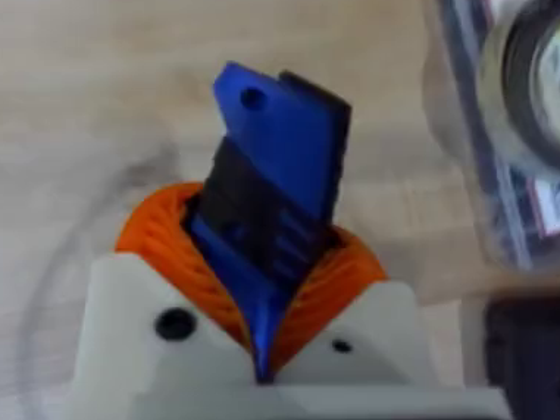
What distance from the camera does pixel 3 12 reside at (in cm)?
31.8

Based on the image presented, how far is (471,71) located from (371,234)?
0.12 meters

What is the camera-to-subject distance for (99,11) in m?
0.33

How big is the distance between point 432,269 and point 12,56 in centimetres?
30.3

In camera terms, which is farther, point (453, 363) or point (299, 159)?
point (453, 363)

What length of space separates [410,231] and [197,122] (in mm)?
160

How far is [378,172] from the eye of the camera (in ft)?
1.20

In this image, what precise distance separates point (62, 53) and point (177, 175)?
0.10 meters

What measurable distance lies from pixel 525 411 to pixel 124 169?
0.28m

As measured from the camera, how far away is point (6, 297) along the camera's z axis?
31.5 cm

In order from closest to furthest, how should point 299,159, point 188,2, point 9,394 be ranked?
point 299,159, point 9,394, point 188,2

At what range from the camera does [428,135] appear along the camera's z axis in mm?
374

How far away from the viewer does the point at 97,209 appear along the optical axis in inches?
12.91

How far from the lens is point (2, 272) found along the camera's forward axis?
12.42 inches

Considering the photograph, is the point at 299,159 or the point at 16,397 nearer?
the point at 299,159

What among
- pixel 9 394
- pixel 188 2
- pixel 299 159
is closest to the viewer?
pixel 299 159

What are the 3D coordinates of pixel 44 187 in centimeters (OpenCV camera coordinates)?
(-14.3, -1.4, 32.2)

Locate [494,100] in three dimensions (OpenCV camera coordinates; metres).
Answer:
(0.132, -0.068, 0.334)

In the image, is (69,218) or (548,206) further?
(548,206)

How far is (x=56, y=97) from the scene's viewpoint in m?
0.32

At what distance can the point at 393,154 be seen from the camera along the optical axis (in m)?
0.37

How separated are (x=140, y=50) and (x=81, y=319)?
171mm

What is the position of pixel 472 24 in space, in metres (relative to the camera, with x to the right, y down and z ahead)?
(0.124, -0.120, 0.348)
